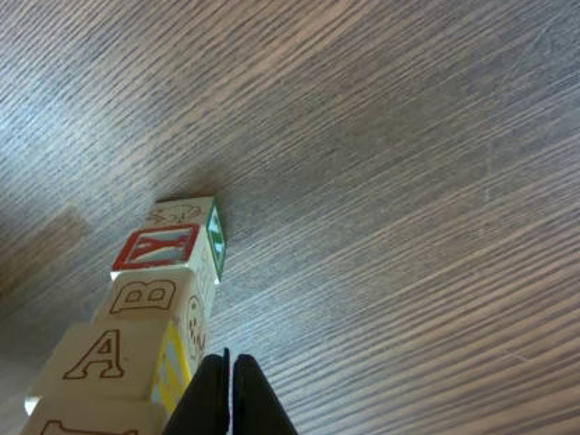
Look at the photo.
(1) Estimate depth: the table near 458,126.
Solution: Roughly 196 millimeters.
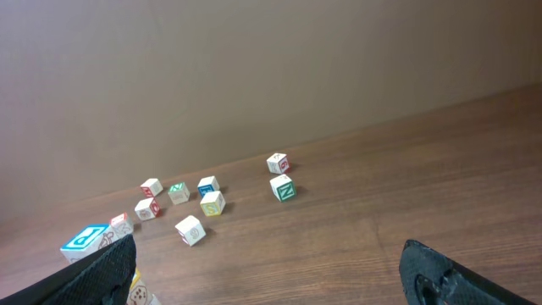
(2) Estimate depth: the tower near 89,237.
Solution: Roughly 223 millimeters.
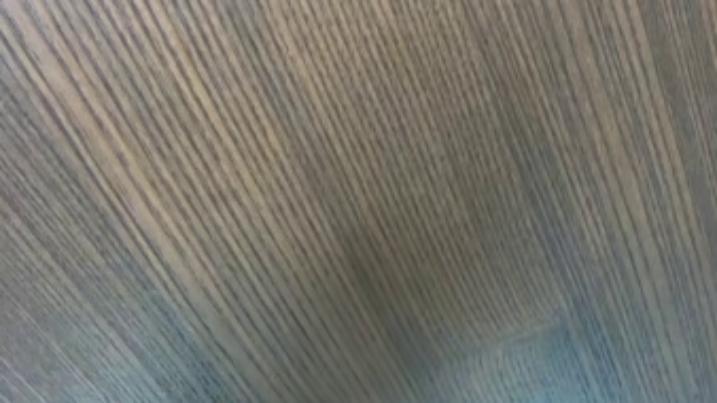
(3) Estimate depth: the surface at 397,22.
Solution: Roughly 163 millimeters.
